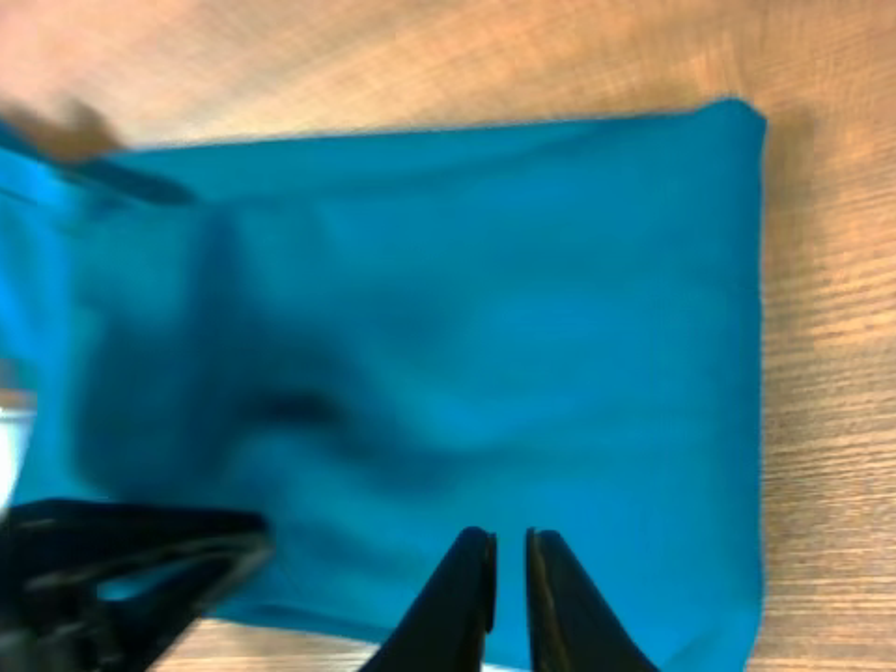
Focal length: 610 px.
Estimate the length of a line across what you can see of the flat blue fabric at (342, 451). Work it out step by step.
True size ≈ 19.9 cm
Edges: (342, 135), (342, 635)
Size in the image = 635 - 135 = 500 px
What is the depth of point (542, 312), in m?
0.208
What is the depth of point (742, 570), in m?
0.192
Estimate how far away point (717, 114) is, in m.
0.186
